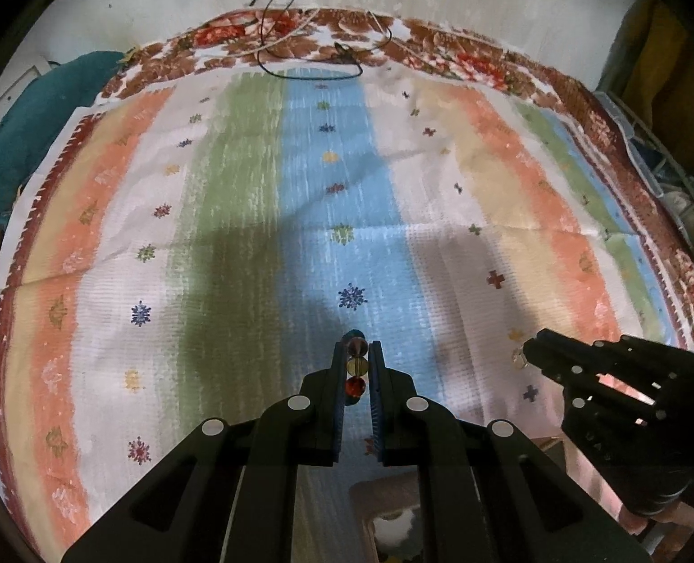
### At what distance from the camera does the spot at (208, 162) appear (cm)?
About 27.0 cm

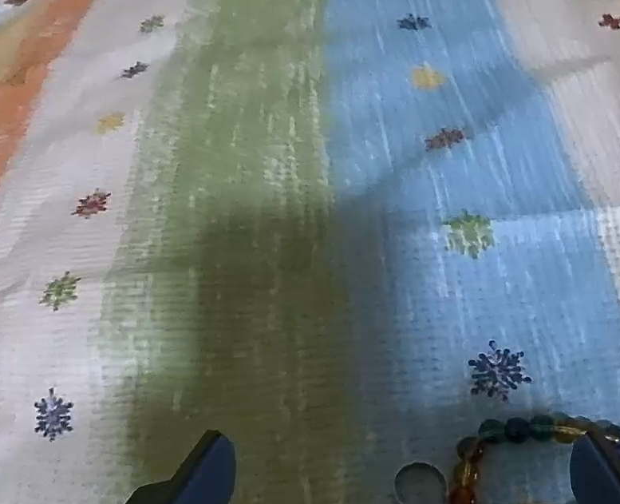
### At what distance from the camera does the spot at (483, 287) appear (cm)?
About 18.3 cm

